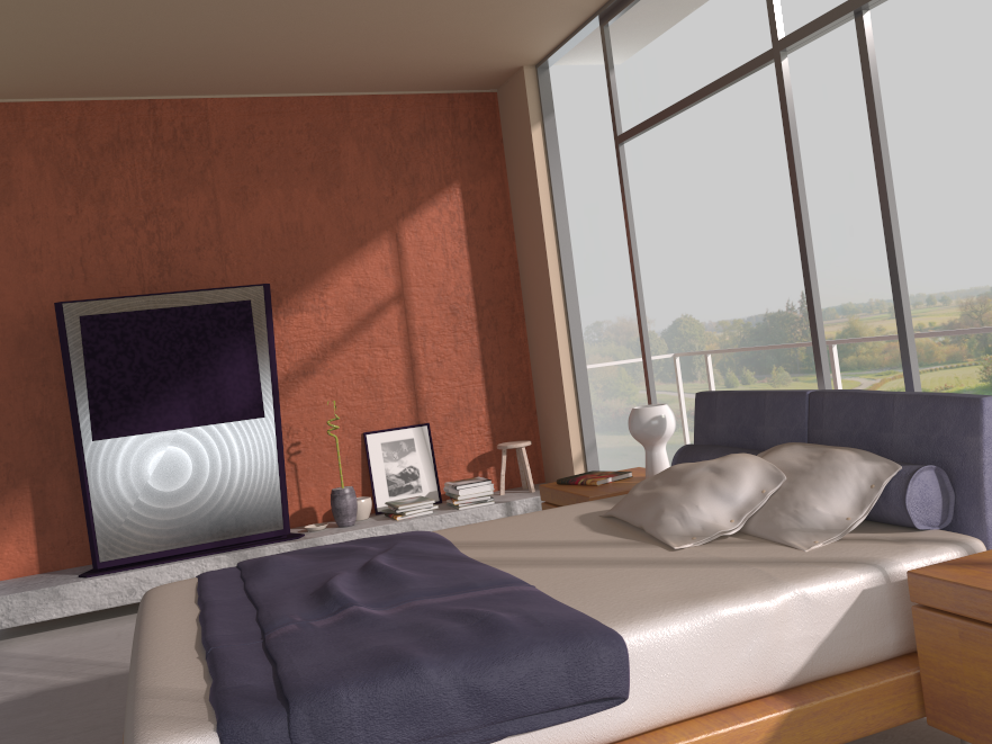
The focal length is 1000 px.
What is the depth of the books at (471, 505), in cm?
661.8
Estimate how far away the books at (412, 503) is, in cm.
649.4
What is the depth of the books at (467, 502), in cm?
662.4
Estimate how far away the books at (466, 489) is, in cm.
662.1
